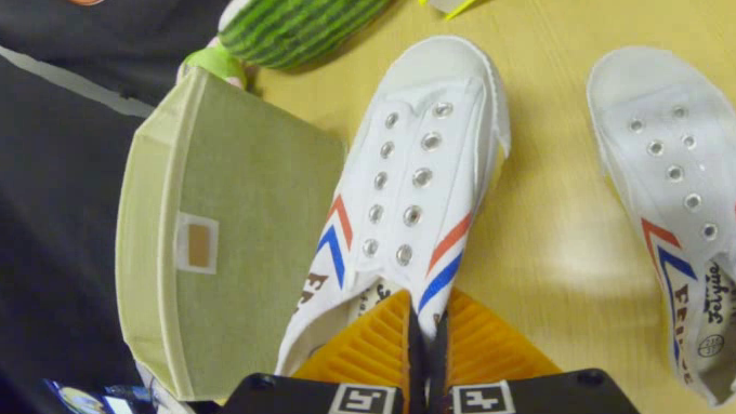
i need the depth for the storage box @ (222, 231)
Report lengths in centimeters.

About 22.4 centimeters.

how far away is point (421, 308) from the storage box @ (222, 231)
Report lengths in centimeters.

About 15.5 centimeters.

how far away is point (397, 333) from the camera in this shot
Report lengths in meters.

About 0.115 meters.

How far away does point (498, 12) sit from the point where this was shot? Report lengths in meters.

About 0.252 meters.

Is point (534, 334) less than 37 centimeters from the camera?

Yes.

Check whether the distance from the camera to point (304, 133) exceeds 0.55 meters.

No.

